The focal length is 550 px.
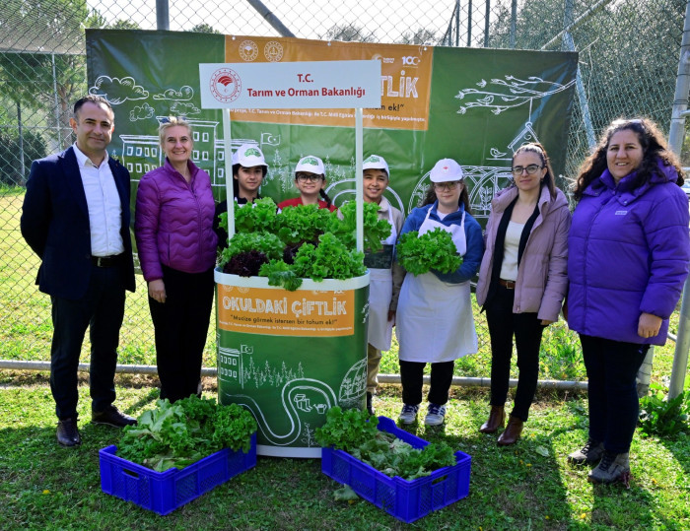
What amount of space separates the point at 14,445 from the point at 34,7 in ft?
11.6

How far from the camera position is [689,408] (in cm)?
445

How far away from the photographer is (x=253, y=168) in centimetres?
430

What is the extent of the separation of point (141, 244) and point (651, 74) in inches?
177

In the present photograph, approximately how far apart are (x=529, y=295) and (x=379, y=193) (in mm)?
1395

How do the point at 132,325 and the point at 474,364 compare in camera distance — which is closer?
the point at 474,364

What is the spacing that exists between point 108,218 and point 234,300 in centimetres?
112

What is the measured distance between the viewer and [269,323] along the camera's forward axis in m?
3.55

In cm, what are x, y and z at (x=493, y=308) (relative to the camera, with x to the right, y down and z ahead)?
(109, 32, 406)

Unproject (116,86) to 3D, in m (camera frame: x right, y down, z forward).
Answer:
(-1.98, -1.55, 4.77)

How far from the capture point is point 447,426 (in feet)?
14.8

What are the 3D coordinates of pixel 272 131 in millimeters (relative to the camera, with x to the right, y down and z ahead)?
(-645, -1194, 4906)

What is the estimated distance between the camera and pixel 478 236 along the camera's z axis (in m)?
4.18

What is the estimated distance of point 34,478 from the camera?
3.56 metres

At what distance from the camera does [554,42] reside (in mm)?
5371

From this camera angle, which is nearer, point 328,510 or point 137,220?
point 328,510

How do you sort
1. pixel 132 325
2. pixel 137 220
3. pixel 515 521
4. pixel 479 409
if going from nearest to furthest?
pixel 515 521 < pixel 137 220 < pixel 479 409 < pixel 132 325

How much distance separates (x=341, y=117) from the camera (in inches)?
193

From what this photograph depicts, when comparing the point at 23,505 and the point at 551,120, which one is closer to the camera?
the point at 23,505

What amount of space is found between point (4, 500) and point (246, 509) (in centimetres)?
147

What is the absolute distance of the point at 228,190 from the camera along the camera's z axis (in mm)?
3670

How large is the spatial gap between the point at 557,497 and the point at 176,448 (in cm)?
240

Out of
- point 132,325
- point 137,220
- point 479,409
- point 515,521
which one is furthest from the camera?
point 132,325
